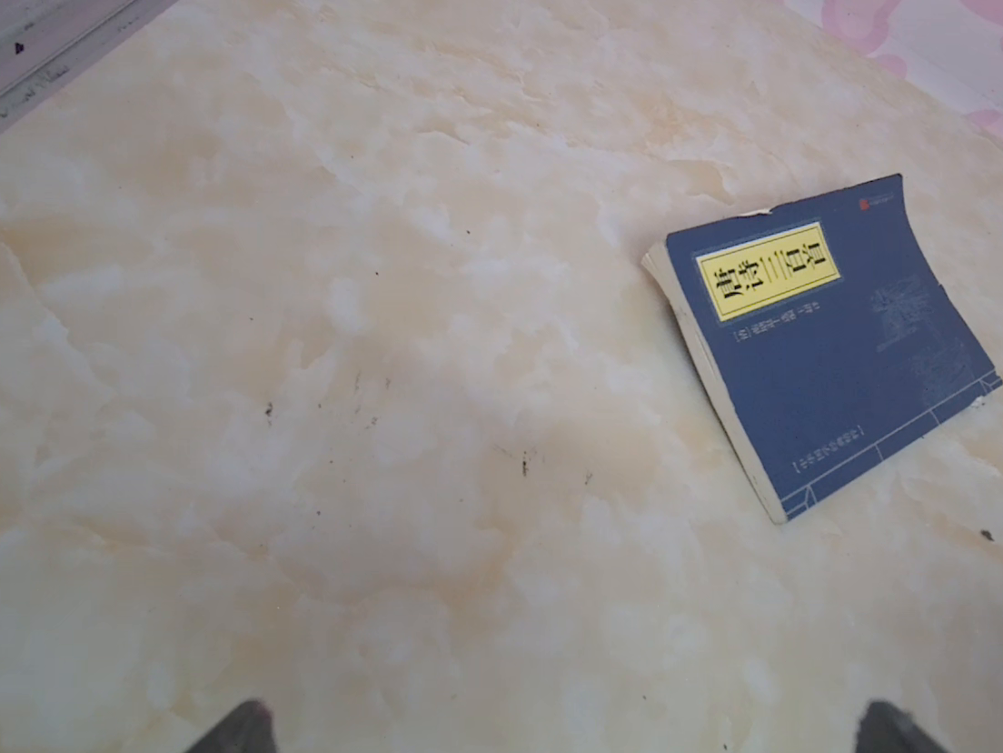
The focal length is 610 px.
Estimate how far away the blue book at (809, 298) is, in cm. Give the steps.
True size ≈ 12.7 cm
Opposite edges: (767, 211), (888, 457)
Size in the image = √((888 - 767)² + (457 - 211)²) = 274 px
Distance from the camera = focal length × true size / size in the image = 610 × 12.7 / 274 = 28.3 cm
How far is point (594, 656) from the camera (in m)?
0.22
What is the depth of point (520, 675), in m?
0.21
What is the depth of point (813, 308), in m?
0.31
